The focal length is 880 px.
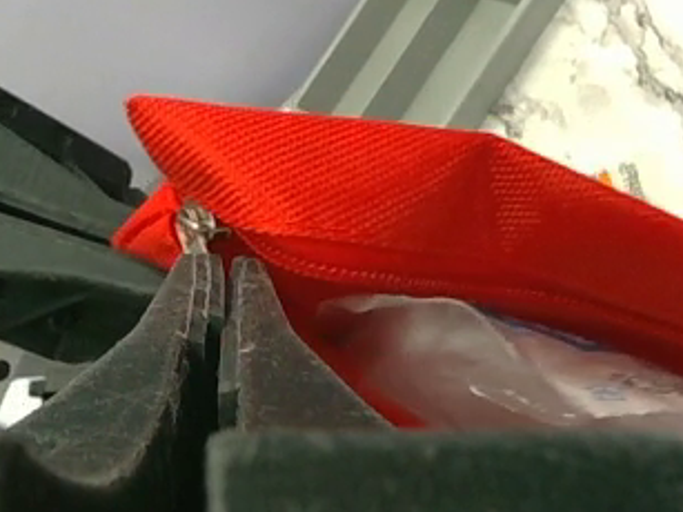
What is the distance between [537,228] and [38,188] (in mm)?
110

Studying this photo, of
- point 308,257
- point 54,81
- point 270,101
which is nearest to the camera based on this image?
point 308,257

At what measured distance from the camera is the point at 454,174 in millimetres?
136

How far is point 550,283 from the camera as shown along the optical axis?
143 mm

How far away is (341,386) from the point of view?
89 millimetres

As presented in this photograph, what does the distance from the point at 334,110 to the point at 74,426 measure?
60.5 centimetres

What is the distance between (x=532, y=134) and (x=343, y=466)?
1.773 ft

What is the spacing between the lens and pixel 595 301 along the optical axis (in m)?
0.145

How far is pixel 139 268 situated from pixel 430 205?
7.7cm

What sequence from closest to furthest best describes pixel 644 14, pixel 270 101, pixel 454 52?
pixel 644 14, pixel 454 52, pixel 270 101

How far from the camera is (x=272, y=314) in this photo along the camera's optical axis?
0.366ft

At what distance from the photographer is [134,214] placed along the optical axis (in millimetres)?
187

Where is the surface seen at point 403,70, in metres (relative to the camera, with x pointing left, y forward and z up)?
(-0.044, 0.612, 0.131)

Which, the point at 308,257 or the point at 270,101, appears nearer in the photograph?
the point at 308,257

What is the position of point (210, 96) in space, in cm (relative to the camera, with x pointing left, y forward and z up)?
(11.2, 72.8, 13.6)

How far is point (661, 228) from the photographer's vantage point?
0.449 feet

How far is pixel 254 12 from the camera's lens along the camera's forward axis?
688mm

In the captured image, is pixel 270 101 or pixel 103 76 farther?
pixel 270 101

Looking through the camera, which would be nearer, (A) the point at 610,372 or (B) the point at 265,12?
(A) the point at 610,372

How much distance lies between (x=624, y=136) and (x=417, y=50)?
0.164 meters

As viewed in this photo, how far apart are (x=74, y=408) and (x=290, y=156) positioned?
62 millimetres

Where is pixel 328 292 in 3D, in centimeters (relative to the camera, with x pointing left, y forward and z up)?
(0.2, 14.8, -0.6)

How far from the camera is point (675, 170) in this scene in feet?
1.601
